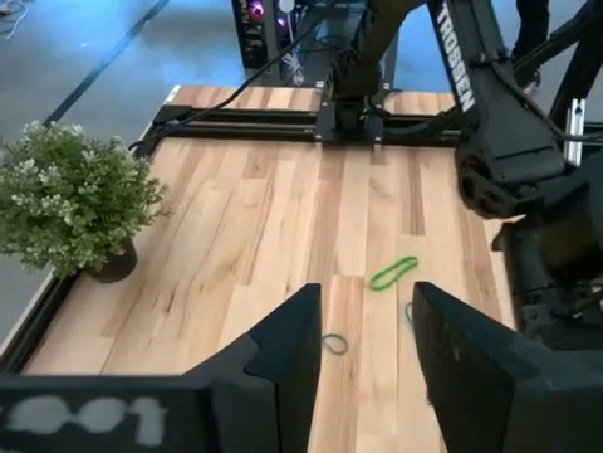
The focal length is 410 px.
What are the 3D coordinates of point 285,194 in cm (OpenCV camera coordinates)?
(-2.5, -5.3, 68.2)

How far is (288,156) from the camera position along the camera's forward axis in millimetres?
751

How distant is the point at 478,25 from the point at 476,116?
0.078 meters

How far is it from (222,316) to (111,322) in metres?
0.144

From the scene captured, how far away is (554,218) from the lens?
9.77 inches

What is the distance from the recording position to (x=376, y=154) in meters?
0.740

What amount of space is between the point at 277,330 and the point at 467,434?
0.041m

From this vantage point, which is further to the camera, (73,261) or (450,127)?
(450,127)

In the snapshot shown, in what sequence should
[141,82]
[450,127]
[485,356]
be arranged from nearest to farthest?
[485,356] → [450,127] → [141,82]

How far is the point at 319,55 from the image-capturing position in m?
2.588

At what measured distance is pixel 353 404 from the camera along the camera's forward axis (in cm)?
44.6

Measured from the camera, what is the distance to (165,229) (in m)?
0.648

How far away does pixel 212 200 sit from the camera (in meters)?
0.685

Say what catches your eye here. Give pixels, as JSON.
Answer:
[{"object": "green band", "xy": [393, 272]}]

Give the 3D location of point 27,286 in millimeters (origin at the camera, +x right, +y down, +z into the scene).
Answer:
(-1030, 226, 1608)

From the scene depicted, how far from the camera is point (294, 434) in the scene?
0.222 ft

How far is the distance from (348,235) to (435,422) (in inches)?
11.05

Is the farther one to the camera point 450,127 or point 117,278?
point 450,127
